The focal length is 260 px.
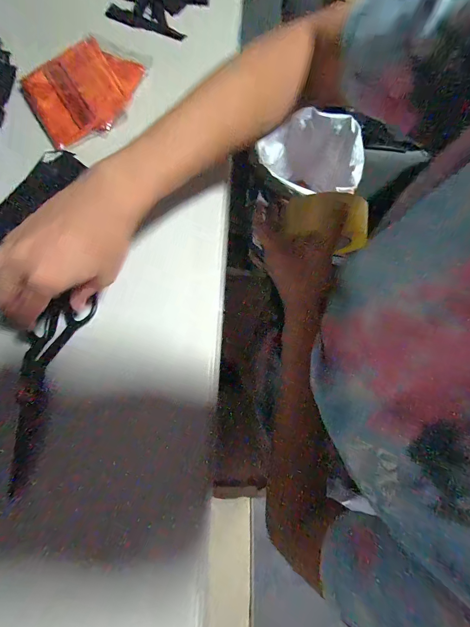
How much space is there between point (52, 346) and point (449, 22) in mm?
440

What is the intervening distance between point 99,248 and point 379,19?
277 millimetres

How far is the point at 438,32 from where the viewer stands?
0.562ft

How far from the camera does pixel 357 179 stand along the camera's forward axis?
0.65 meters

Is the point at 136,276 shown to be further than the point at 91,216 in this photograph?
Yes

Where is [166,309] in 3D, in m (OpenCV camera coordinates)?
(-0.094, -0.006, 0.363)

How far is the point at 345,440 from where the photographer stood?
237 mm

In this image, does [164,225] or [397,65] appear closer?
[397,65]

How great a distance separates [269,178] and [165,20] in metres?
0.32

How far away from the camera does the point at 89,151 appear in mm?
375

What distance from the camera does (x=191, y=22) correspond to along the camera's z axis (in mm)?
419

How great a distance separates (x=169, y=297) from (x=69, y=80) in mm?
334

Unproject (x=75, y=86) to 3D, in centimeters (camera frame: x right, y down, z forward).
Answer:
(-22.2, -31.6, 36.8)

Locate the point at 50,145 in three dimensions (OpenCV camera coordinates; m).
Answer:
(-0.260, -0.238, 0.373)

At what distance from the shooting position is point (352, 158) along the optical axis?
25.32 inches

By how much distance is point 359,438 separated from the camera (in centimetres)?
22.6

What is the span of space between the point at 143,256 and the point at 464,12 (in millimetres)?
339

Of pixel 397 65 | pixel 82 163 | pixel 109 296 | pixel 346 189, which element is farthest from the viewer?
pixel 346 189

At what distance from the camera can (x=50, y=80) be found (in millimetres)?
375

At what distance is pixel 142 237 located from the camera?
0.35 metres

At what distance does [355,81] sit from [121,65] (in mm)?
347

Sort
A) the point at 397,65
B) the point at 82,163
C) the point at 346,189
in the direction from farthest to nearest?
the point at 346,189 → the point at 82,163 → the point at 397,65

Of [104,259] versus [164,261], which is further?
[164,261]
